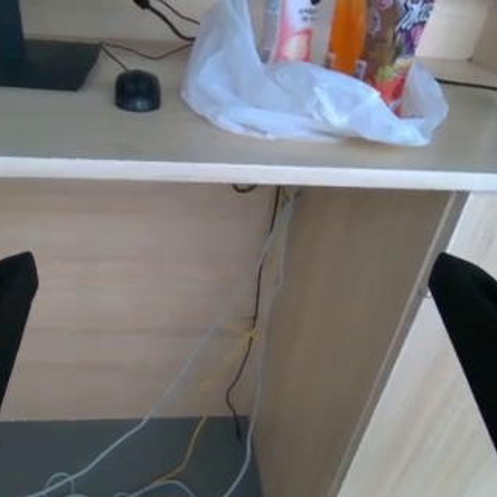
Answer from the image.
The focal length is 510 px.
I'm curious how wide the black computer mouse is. 1.9 inches
